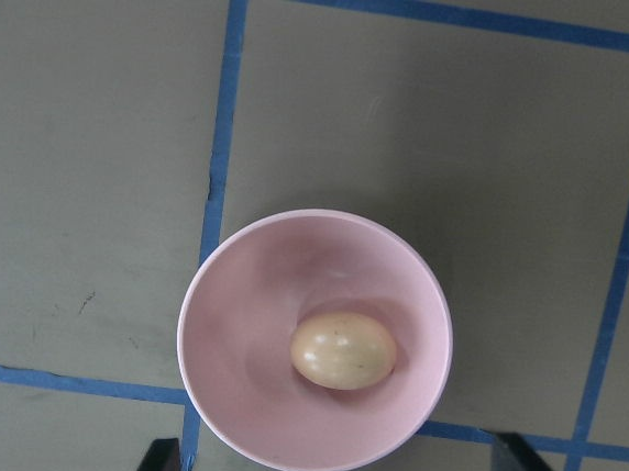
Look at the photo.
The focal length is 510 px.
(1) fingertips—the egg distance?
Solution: 11 centimeters
